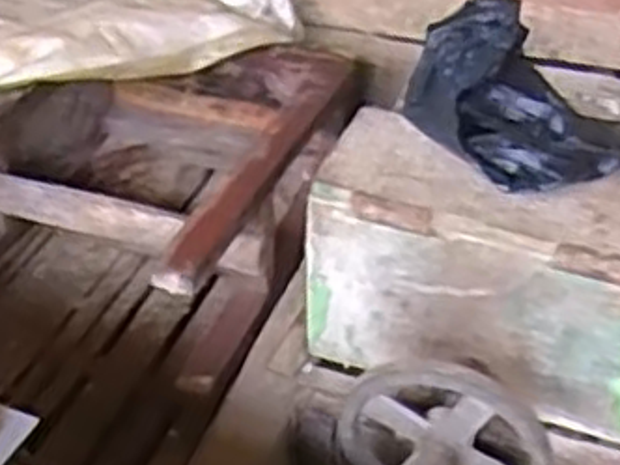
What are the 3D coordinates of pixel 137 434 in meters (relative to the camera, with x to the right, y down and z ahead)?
(-0.211, 0.247, 1.383)

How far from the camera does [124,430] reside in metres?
1.397

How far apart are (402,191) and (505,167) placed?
0.095m

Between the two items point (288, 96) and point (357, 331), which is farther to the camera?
point (288, 96)

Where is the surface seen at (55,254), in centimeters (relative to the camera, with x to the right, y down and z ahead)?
(-36.3, 3.2, 161.4)

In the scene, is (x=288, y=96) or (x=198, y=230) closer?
(x=198, y=230)

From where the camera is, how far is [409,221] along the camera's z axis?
100.9 cm

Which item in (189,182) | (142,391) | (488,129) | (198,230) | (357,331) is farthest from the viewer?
(189,182)

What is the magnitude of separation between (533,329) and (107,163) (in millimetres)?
911

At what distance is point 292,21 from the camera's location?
180.6 cm

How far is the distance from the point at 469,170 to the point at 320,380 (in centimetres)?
28.4

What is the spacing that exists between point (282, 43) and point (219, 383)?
0.569m

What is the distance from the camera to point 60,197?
153.4 centimetres

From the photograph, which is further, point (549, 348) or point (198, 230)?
point (198, 230)

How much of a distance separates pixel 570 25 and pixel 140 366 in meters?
0.878

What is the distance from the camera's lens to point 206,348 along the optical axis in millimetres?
1433

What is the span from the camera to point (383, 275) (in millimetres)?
1066

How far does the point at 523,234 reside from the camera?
0.970m

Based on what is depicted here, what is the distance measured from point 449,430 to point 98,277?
76.0 centimetres

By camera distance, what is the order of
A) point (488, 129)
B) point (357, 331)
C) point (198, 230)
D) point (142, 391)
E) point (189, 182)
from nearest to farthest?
point (488, 129)
point (357, 331)
point (198, 230)
point (142, 391)
point (189, 182)

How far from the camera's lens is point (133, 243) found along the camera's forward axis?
148.7 cm

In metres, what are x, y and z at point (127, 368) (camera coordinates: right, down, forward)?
(-0.241, 0.181, 1.500)

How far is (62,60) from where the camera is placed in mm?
1552
